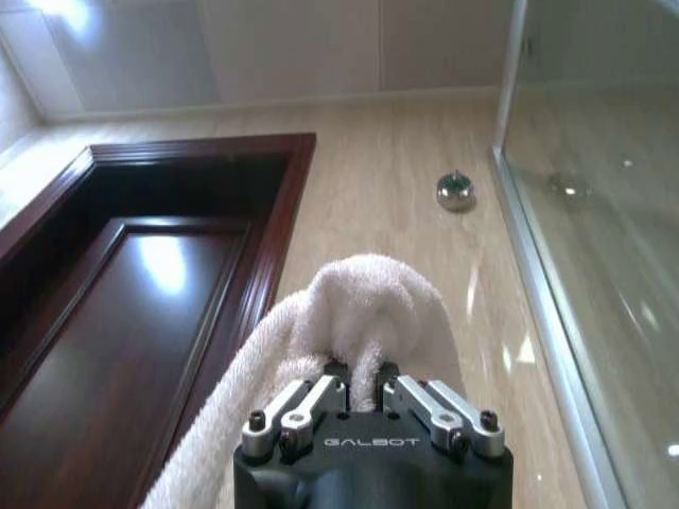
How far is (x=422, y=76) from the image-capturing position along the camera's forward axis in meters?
1.177

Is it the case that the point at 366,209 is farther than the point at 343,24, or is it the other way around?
the point at 343,24

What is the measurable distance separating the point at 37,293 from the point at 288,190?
2.359 ft

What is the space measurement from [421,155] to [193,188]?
28.72 inches

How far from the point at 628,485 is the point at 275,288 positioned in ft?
1.980

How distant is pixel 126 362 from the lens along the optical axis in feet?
2.590

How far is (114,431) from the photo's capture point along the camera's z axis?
69.2 cm

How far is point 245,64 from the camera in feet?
4.024

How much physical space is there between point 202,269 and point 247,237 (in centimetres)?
14.8

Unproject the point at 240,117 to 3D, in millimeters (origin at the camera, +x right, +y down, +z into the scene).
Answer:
(-375, -390, 1261)

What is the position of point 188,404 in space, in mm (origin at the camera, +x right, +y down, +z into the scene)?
(-318, 224, 706)

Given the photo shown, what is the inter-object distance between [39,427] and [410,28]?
49.02 inches

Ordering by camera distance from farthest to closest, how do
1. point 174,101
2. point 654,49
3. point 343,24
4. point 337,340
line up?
1. point 174,101
2. point 343,24
3. point 654,49
4. point 337,340

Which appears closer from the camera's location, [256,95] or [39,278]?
[39,278]

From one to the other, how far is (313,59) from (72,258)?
0.896m

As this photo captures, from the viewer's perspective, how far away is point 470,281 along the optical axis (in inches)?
27.37

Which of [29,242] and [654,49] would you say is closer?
[654,49]

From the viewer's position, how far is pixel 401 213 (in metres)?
0.843

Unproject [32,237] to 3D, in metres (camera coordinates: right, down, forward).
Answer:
(-0.850, -0.045, 0.939)

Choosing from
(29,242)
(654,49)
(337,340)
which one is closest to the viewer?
(337,340)

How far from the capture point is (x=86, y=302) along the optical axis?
0.921m

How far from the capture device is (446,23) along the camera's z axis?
1086 mm

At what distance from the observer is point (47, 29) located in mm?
1241
